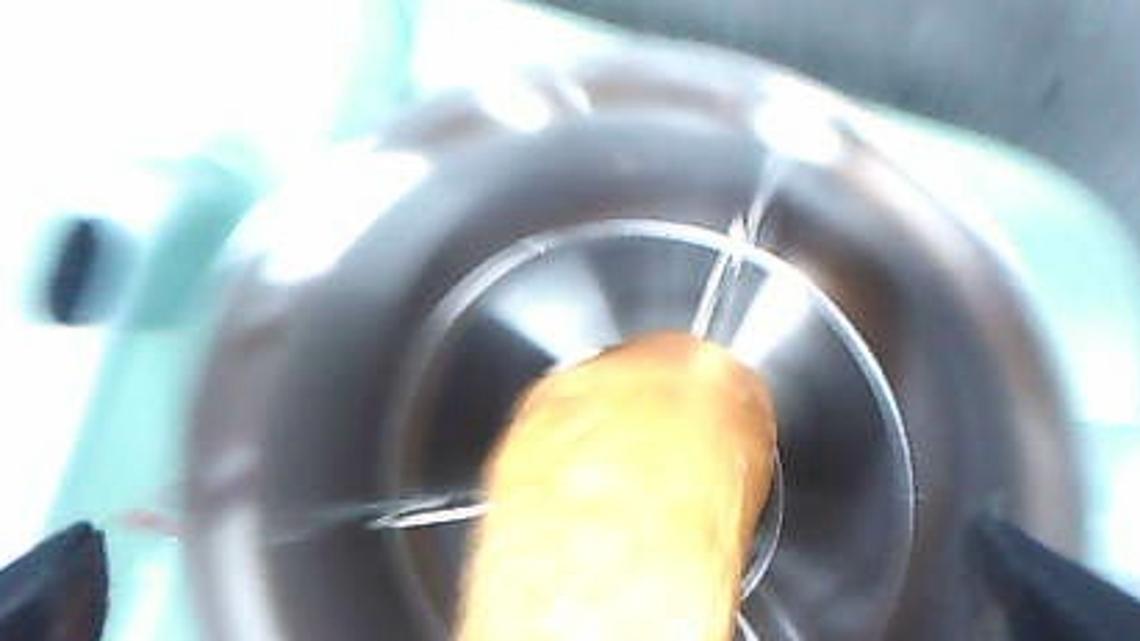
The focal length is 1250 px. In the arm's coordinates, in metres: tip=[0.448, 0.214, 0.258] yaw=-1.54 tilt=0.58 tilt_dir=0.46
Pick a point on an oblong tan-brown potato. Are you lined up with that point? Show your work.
Oblong tan-brown potato: at (631, 470)
Where the gripper would land: (660, 522)
Error right in the picture ≈ -0.006 m
Error up in the picture ≈ 0.007 m
Picture right, in the arm's axes = (cos(yaw), sin(yaw)) = (cos(-1.54), sin(-1.54)) = (0.031, -1.000)
Picture up, in the arm's axes = (-sin(yaw), cos(yaw)) = (1.000, 0.031)
Move = error right × picture right + error up × picture up = -0.006 × (0.031, -1.000) + 0.007 × (1.000, 0.031) = (0.007, 0.006) m
Goal = tip + move = (0.448, 0.214) + (0.007, 0.006) = (0.455, 0.220) m
Length of the move = √(0.007² + 0.006²) = 0.009 m
Lined up (within 0.02 m)? 0.009 < 0.02, so yes
